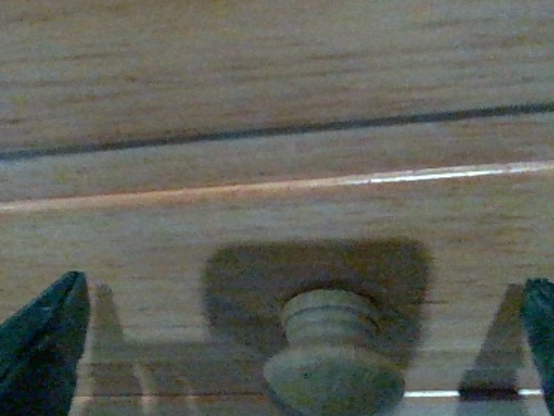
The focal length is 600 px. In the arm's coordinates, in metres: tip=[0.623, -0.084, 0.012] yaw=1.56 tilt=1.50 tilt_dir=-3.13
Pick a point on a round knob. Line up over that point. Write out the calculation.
Round knob: at (332, 355)
Where the gripper would land: (301, 297)
Offset right in the image ≈ 0.004 m
Offset up in the image ≈ -0.009 m
Image right, in the arm's axes = (cos(yaw), sin(yaw)) = (cos(1.56), sin(1.56)) = (0.011, 1.000)
Image up, in the arm's axes = (-sin(yaw), cos(yaw)) = (-1.000, 0.011)
Move = offset right × image right + offset up × image up = 0.004 × (0.011, 1.000) + (-0.009) × (-1.000, 0.011) = (0.009, 0.004) m
New position = tip + move = (0.623, -0.084) + (0.009, 0.004) = (0.632, -0.080) m
Distance to move = √(0.009² + 0.004²) = 0.010 m
Lined up already (within 0.02 m)? 0.010 < 0.02, so yes
